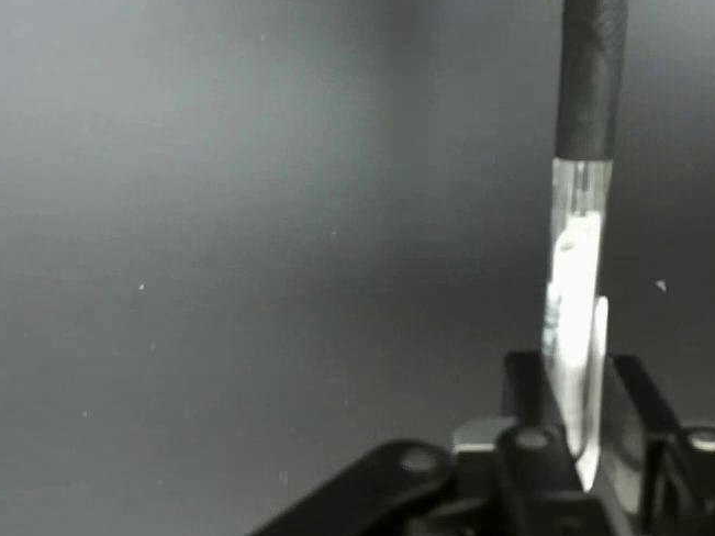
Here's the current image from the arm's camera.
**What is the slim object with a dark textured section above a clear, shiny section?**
It looks like a pen with a dark grip and a clear barrel.

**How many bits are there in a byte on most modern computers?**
Eight bits

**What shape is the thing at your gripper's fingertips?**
Long, thin and cylindrical

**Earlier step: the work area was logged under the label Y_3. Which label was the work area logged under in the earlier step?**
The work area was logged under the label Y_3.

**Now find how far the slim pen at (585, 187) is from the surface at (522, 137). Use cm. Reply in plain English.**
The slim pen at (585, 187) lies at a distance from the surface at (522, 137) of about 6.7 cm.

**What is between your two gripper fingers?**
The clear, shiny part of a pen-like object is between the gripper fingers.

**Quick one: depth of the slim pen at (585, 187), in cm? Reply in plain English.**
The estimated depth of the slim pen at (585, 187) from the camera is 14.8 cm.

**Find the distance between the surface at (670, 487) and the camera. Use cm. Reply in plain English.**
The surface at (670, 487) is at a depth of 11.9 cm.

